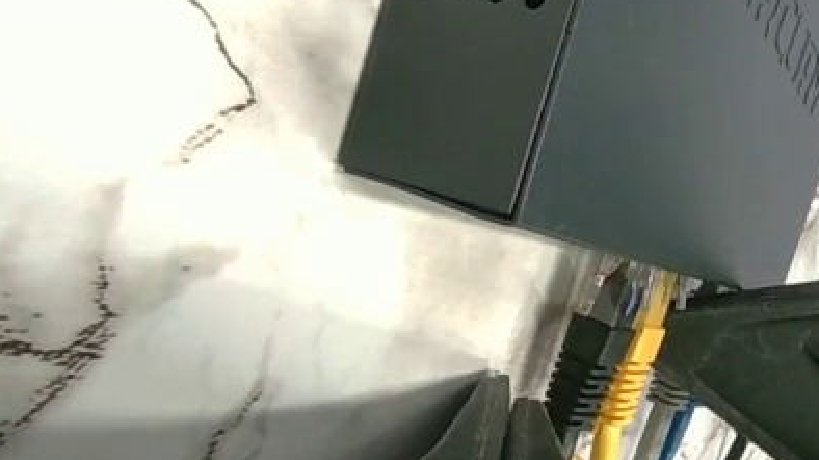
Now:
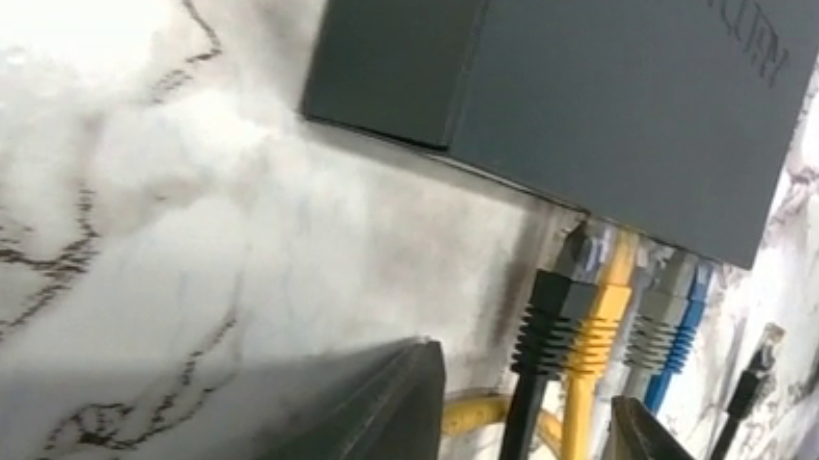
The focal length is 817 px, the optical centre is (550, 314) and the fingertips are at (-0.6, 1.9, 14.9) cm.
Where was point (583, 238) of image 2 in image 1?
[623, 282]
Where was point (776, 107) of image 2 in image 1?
[814, 132]
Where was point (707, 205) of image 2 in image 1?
[747, 234]
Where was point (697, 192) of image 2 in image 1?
[742, 230]
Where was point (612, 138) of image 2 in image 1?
[670, 184]
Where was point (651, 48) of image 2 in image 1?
[710, 86]
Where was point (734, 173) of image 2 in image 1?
[772, 200]
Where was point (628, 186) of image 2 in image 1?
[681, 228]
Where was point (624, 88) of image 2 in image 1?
[684, 131]
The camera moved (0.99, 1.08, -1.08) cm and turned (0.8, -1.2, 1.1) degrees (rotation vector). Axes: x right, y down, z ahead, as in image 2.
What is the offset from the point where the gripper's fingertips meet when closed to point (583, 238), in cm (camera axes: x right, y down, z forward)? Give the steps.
Same point in image 1: (623, 282)
Lens distortion: small
With the camera's turn undone = (623, 282) rotated by (-0.8, 1.2, -1.1) degrees = (640, 292)
Parallax in x = 640 - 583 = 57 px
Pixels from centre = 640 - 550 = 90 px
Depth = (focal length * move right - pixels from centre * move ahead) / parallax = (817 * 0.99 - 90 * (-1.08)) / 57 = (808.83 - (-97.2)) / 57 = 906.03 / 57 = 15.9 cm
Right of the camera = (x - centre x) * depth / focal length = (583 - 550) * 15.9 / 817 = 0.6 cm
Down from the camera = (y - centre y) * depth / focal length = (238 - 314) * 15.9 / 817 = -1.5 cm
From the fingertips = (right, down, depth) - fingertips = (0.6, -1.5, 15.9) - (-0.6, 1.9, 14.9) = (1.2, -3.4, 1.0) cm
Would the fingertips close on that exact spot? no
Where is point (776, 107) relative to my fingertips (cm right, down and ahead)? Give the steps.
Same point in image 1: (814, 132)
Lens distortion: small
With the camera's turn undone = (814, 132) rotated by (-0.8, 1.2, -1.1) degrees = (829, 138)
Parallax in x = 829 - 776 = 53 px
Pixels from centre = 829 - 550 = 279 px
Depth = (focal length * move right - pixels from centre * move ahead) / parallax = (817 * 0.99 - 279 * (-1.08)) / 53 = (808.83 - (-301.32)) / 53 = 1110.15 / 53 = 20.9 cm
Right of the camera = (x - centre x) * depth / focal length = (776 - 550) * 20.9 / 817 = 5.8 cm
Down from the camera = (y - centre y) * depth / focal length = (107 - 314) * 20.9 / 817 = -5.3 cm
From the fingertips = (right, down, depth) - fingertips = (5.8, -5.3, 20.9) - (-0.6, 1.9, 14.9) = (6.4, -7.2, 6.0) cm
Would the fingertips close on that exact spot? no
